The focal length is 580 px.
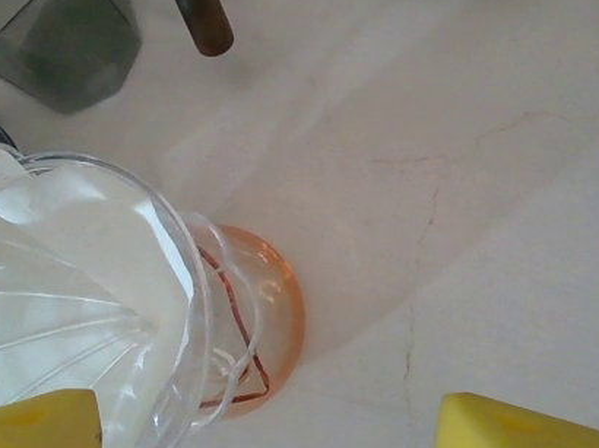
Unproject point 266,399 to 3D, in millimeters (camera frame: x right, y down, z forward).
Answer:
(-18, 95, 311)

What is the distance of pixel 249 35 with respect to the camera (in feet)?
1.14

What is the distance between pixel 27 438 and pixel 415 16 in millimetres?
315

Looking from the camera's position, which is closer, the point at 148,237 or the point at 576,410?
the point at 148,237

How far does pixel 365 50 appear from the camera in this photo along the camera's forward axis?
0.33m

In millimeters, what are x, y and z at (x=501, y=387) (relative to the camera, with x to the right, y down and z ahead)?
(100, 82, 294)

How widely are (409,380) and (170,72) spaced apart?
229mm

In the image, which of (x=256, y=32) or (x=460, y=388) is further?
(x=256, y=32)

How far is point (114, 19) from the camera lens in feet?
1.07

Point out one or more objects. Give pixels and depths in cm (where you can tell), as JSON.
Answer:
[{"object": "grey glass cup", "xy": [29, 3]}, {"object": "orange cup", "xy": [271, 302], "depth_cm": 31.6}]

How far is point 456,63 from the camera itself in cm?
32.3

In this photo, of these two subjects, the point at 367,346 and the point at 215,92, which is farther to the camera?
the point at 215,92

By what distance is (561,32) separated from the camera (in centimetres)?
31.6

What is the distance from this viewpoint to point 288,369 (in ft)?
1.02

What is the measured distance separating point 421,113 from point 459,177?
0.137ft

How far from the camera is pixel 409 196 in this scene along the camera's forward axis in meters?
0.32

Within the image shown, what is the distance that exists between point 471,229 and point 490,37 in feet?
0.36

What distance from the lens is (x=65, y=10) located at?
286 mm
